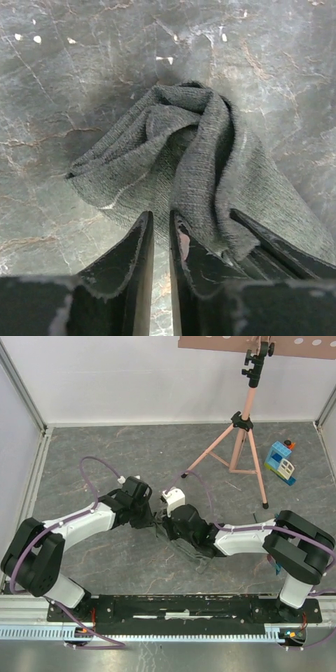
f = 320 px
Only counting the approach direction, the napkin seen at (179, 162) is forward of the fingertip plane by 1.9 cm.
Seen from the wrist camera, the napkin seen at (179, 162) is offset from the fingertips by 0.9 cm right.
